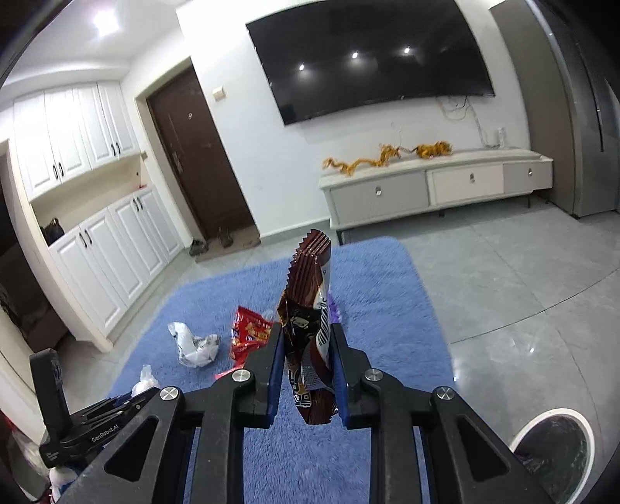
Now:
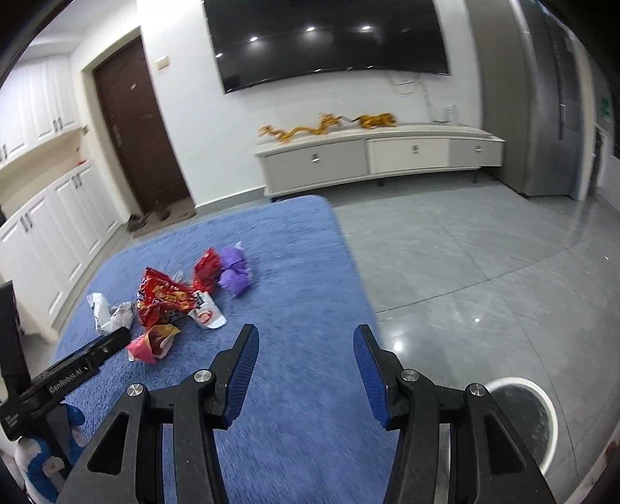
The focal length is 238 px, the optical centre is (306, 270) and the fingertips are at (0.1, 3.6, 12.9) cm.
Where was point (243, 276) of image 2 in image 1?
[335, 318]
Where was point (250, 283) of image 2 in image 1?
[341, 324]
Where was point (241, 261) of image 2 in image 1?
[332, 305]
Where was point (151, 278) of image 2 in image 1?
[244, 316]
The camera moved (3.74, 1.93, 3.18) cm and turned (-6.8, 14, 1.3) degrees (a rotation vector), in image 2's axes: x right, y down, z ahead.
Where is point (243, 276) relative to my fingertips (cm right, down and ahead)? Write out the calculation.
In image 1: (335, 318)
Lens distortion: too large to triangulate
Depth by eye: about 27.6 cm
Right of the camera = (x - centre x) * depth / focal length = (243 - 306) * 27.6 / 238 = -7.3 cm
Down from the camera = (y - centre y) * depth / focal length = (276 - 270) * 27.6 / 238 = 0.7 cm
Offset = (right, down, depth) - fingertips = (-7.3, 0.7, 27.6) - (0.1, 3.6, 12.9) = (-7.4, -2.9, 14.7) cm
Between the fingers? no
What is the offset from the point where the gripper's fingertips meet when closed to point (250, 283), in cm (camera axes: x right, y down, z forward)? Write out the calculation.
In image 1: (341, 324)
Lens distortion: small
With the camera's turn undone = (341, 324) rotated by (6.8, -14, -1.3) degrees = (283, 294)
Shift in x = 283 - 250 = 33 px
Pixels from centre = 283 - 306 = -23 px
Depth = (focal length * move right - pixels from centre * move ahead) / shift = (238 * 3.74 - (-23) * 3.18) / 33 = (890.12 - (-73.14)) / 33 = 963.26 / 33 = 29.2 cm
Right of the camera = (x - centre x) * depth / focal length = (250 - 306) * 29.2 / 238 = -6.9 cm
Down from the camera = (y - centre y) * depth / focal length = (283 - 270) * 29.2 / 238 = 1.6 cm
Offset = (right, down, depth) - fingertips = (-6.9, 1.6, 29.2) - (0.1, 3.6, 12.9) = (-7.0, -2.0, 16.3) cm
Between the fingers? no
